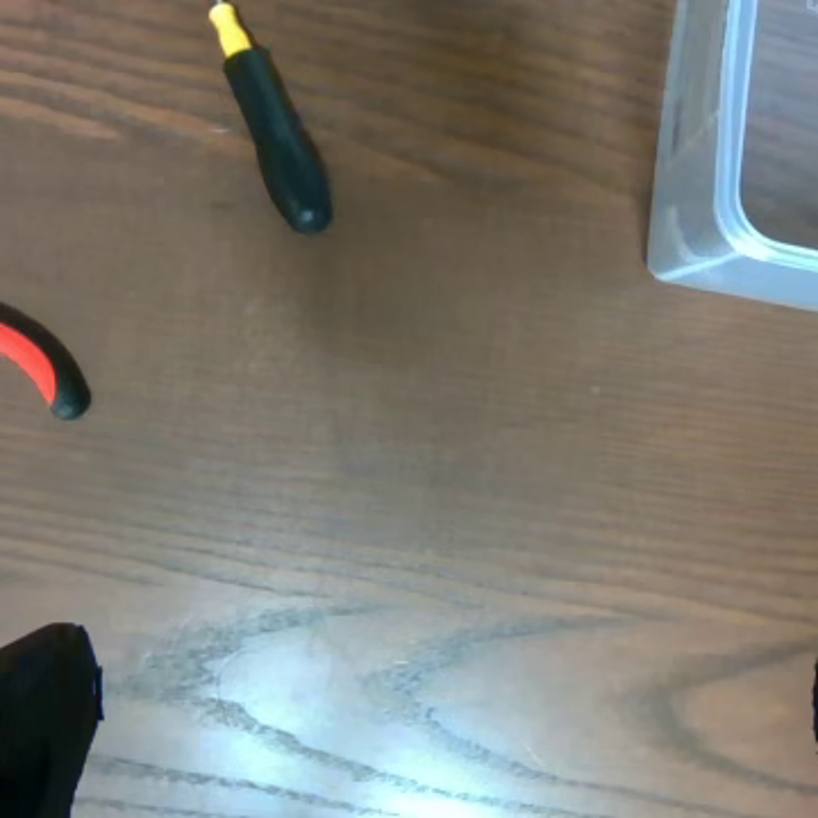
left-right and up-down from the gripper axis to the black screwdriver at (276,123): Left 75 millimeters, up 46 millimeters.
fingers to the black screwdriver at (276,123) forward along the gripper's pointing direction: 249 millimeters.
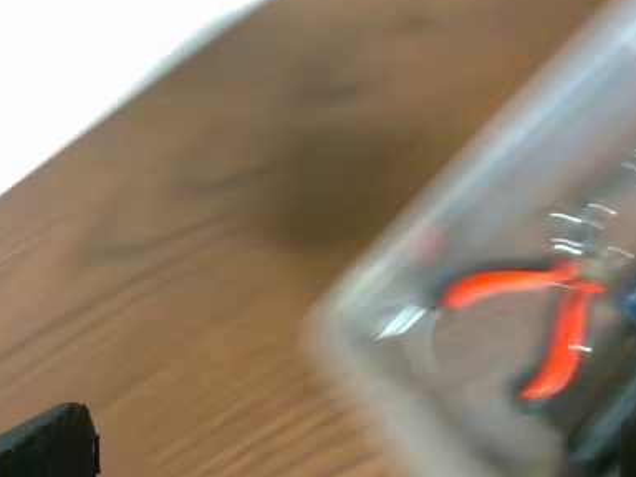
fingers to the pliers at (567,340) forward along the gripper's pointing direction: 189 millimeters.
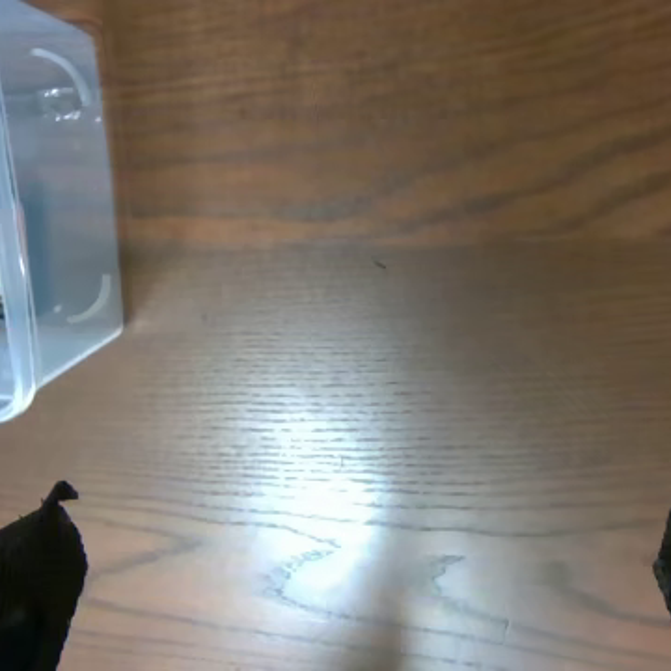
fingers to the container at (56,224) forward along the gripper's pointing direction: 257 millimeters.
